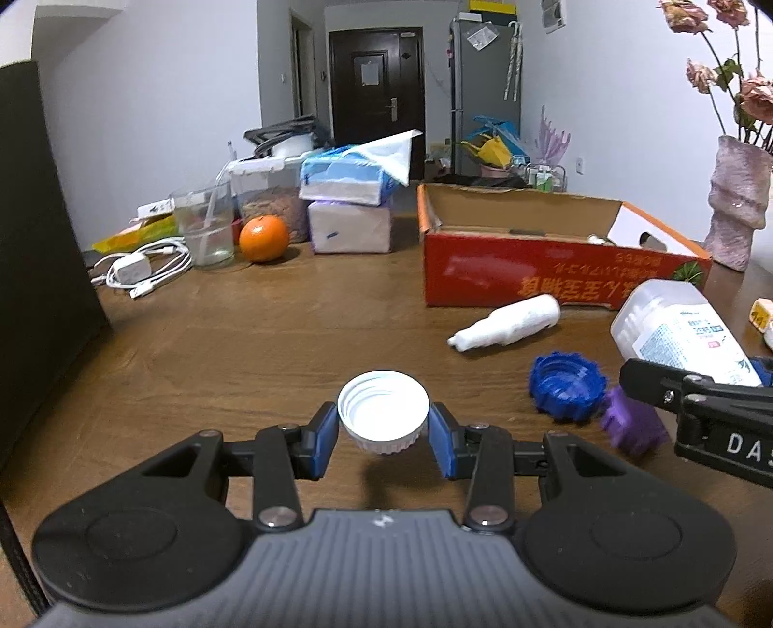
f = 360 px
Prompt: If this photo were flipped top-to-bottom, would the white lid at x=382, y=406 be to the right or left of the white bottle at x=516, y=321? Answer in JSON.
Response: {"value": "left"}

Prompt: If someone denied that the white bottle at x=516, y=321 is farther from the camera than the white lid, would they be right or wrong? Answer in JSON.
Response: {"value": "wrong"}

Prompt: Spin the picture a full turn in its own plane. Which side of the white bottle at x=516, y=321 is the white lid on then, right or left? Answer in JSON.
Response: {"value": "left"}

